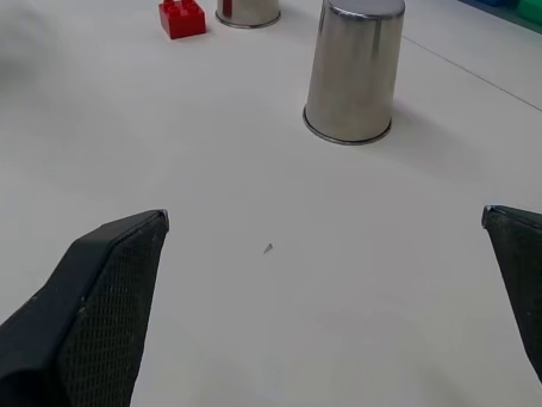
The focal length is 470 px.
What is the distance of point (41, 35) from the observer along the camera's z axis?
1.235ft

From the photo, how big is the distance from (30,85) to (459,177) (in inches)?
11.41

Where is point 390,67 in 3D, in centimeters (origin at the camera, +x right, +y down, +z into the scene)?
(6.8, -7.8, 26.4)

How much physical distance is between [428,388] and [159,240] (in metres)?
0.122

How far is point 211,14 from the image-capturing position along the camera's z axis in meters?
0.416

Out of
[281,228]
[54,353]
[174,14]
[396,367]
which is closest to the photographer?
[54,353]

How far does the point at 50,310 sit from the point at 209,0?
42.5 cm

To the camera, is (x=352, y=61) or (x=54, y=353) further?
(x=352, y=61)

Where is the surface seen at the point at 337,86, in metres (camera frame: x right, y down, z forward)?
(0.039, -0.068, 0.269)

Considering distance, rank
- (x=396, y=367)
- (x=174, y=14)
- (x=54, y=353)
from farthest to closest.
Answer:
(x=174, y=14)
(x=396, y=367)
(x=54, y=353)

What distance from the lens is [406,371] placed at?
0.178 meters

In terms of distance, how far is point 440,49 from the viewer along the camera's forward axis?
383 millimetres

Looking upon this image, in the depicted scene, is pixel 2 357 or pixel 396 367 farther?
pixel 396 367

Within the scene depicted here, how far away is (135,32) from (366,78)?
0.219m

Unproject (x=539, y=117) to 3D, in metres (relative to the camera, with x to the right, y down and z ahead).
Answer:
(0.185, -0.059, 0.316)

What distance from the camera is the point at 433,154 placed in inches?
11.21

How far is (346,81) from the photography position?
0.870ft

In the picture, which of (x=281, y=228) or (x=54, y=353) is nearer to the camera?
(x=54, y=353)

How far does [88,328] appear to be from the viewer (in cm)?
6.5

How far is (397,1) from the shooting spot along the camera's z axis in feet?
0.823

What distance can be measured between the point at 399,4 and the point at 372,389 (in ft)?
0.635

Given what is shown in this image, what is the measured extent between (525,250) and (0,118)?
0.309 metres

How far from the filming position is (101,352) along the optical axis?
0.069 m
